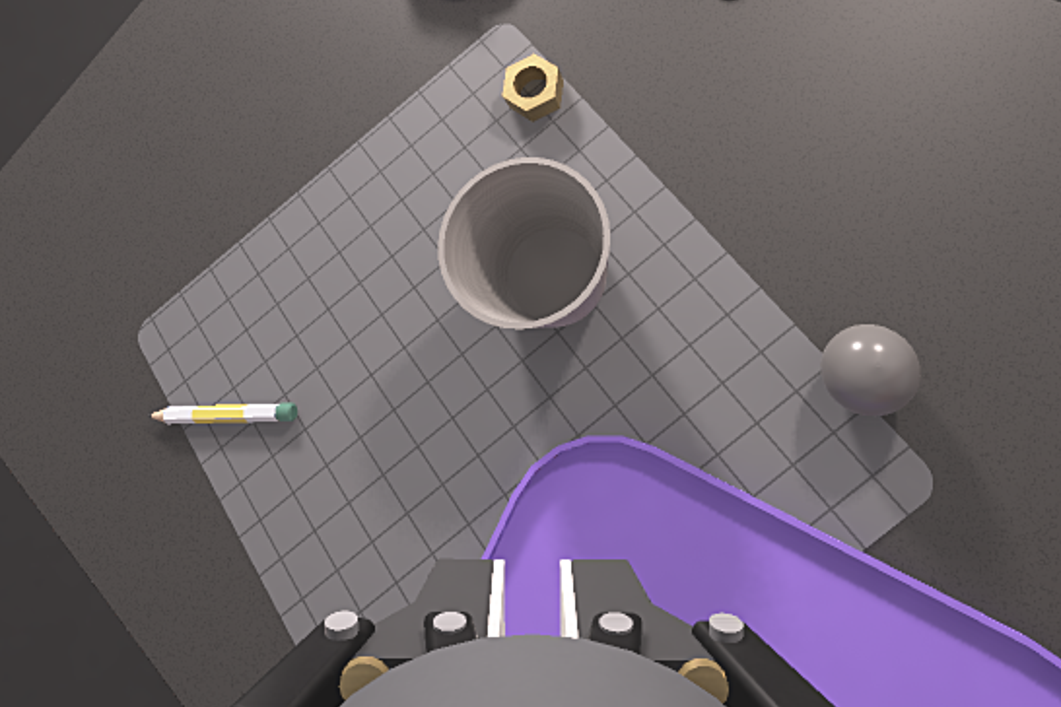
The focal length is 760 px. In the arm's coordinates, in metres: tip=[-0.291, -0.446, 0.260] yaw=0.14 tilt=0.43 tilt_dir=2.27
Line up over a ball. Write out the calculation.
Ball: pixel (869, 370)
Going straight down, the gripper lands at: (661, 504)
Error right in the image ≈ 0.097 m
Error up in the image ≈ 0.061 m
Image right, in the arm's axes = (cos(yaw), sin(yaw)) = (cos(0.14), sin(0.14)) = (0.990, 0.140)
Image up, in the arm's axes = (-sin(yaw), cos(yaw)) = (-0.140, 0.990)
Move = error right × image right + error up × image up = 0.097 × (0.990, 0.140) + 0.061 × (-0.140, 0.990) = (0.087, 0.074) m
Target = tip + move = (-0.291, -0.446) + (0.087, 0.074) = (-0.204, -0.372) m
Length of the move = √(0.087² + 0.074²) = 0.114 m
Lined up to begin with (within 0.02 m)? 0.114 ≥ 0.02, so no
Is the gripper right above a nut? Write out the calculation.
Nut: pixel (527, 74)
Going straight down, the gripper lands at: (661, 504)
Error right in the image ≈ -0.067 m
Error up in the image ≈ 0.248 m
Image right, in the arm's axes = (cos(yaw), sin(yaw)) = (cos(0.14), sin(0.14)) = (0.990, 0.140)
Image up, in the arm's axes = (-sin(yaw), cos(yaw)) = (-0.140, 0.990)
Move = error right × image right + error up × image up = -0.067 × (0.990, 0.140) + 0.248 × (-0.140, 0.990) = (-0.101, 0.236) m
Target = tip + move = (-0.291, -0.446) + (-0.101, 0.236) = (-0.392, -0.210) m
Length of the move = √((-0.101)² + 0.236²) = 0.257 m
Lined up (within 0.02 m)? 0.257 ≥ 0.02, so no
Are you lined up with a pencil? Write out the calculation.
Pencil: pixel (226, 414)
Going straight down, the gripper lands at: (661, 504)
Error right in the image ≈ -0.254 m
Error up in the image ≈ 0.049 m
Image right, in the arm's axes = (cos(yaw), sin(yaw)) = (cos(0.14), sin(0.14)) = (0.990, 0.140)
Image up, in the arm's axes = (-sin(yaw), cos(yaw)) = (-0.140, 0.990)
Move = error right × image right + error up × image up = -0.254 × (0.990, 0.140) + 0.049 × (-0.140, 0.990) = (-0.258, 0.013) m
Target = tip + move = (-0.291, -0.446) + (-0.258, 0.013) = (-0.549, -0.433) m
Length of the move = √((-0.258)² + 0.013²) = 0.258 m
Lined up (within 0.02 m)? 0.258 ≥ 0.02, so no
